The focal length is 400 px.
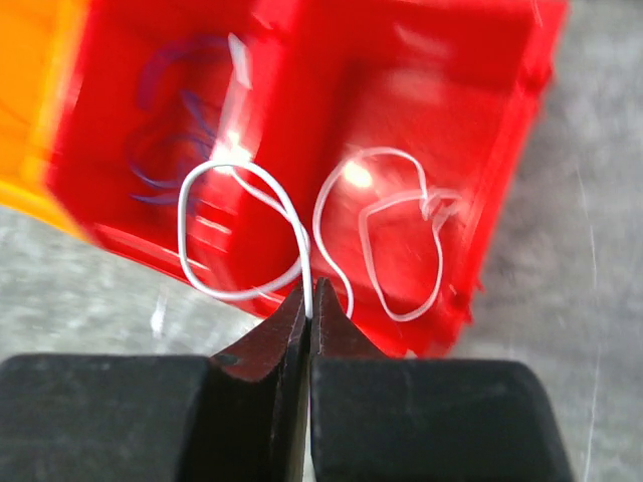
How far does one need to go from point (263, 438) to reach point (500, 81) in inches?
8.21

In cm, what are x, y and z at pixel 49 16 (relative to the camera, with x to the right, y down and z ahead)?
(-21.8, -17.3, 30.3)

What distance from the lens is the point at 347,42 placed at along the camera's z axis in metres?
0.219

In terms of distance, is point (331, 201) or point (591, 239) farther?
point (331, 201)

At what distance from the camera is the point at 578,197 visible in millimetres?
213

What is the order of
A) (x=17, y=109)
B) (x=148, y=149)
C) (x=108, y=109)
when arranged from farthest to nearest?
(x=17, y=109) → (x=148, y=149) → (x=108, y=109)

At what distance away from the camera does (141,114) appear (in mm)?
264

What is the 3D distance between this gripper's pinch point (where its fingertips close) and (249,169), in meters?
0.070

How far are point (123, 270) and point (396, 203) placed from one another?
21.8 cm

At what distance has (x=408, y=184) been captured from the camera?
0.238 metres

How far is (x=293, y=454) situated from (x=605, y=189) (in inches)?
8.51

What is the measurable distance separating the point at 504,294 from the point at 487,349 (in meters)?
0.033

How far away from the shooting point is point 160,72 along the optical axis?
0.878ft

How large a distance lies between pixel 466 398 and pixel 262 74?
0.181 meters

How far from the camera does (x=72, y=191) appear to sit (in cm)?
23.7

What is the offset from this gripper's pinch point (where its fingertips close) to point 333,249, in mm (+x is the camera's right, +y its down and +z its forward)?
(7, -12, 103)

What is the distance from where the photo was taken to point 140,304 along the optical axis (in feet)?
0.988

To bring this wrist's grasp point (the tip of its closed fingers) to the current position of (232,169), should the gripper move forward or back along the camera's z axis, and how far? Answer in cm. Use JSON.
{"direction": "forward", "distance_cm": 3.7}

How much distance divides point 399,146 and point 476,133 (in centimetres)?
4.5

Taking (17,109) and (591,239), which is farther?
(17,109)

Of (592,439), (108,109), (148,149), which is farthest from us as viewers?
(148,149)

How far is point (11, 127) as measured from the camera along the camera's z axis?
30.4 cm

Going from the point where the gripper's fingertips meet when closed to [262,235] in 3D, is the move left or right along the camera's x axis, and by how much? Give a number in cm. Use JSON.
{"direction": "left", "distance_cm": 3.1}

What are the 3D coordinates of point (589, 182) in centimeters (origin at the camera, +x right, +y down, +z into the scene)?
(14.0, -3.1, 21.1)

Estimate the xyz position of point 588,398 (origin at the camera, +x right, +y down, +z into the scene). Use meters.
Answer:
(0.140, 0.086, 0.211)

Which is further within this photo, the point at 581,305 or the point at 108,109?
the point at 108,109

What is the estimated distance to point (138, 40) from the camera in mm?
246
